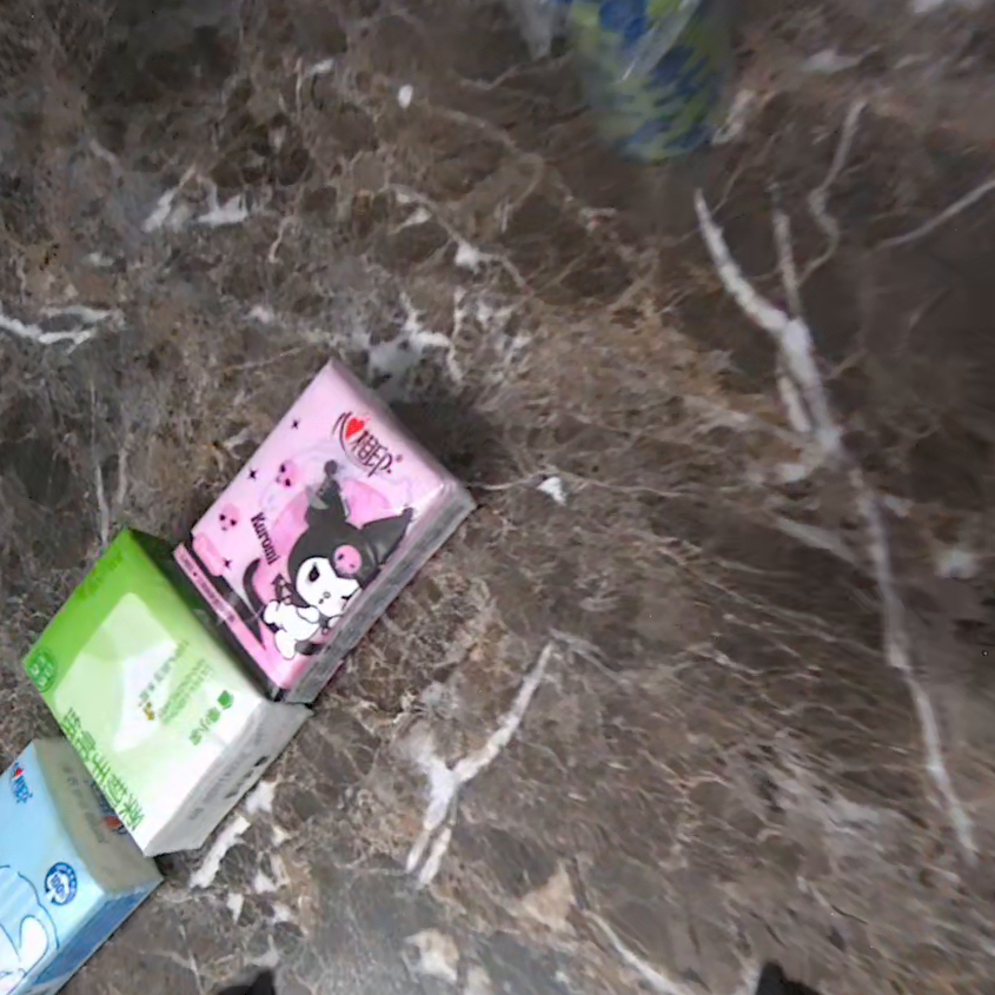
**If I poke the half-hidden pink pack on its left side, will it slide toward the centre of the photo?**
Yes.

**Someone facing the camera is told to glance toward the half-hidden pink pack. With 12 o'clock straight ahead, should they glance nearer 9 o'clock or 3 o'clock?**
3 o'clock.

